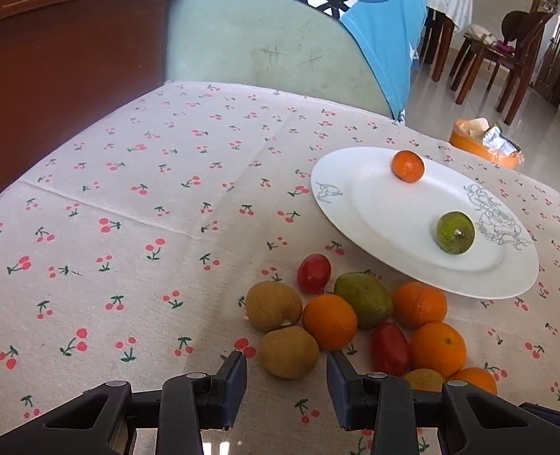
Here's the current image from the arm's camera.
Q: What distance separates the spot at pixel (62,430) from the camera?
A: The spot at pixel (62,430) sits about 6.1 cm away.
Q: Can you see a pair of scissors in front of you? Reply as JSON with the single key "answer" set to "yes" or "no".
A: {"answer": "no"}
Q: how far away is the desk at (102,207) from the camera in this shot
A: Looks like 24.7 cm.
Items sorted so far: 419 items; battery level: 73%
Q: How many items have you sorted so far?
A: I have sorted 419 items so far.
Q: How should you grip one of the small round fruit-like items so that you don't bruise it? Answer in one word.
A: Gently
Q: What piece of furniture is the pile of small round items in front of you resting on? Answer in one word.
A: Table
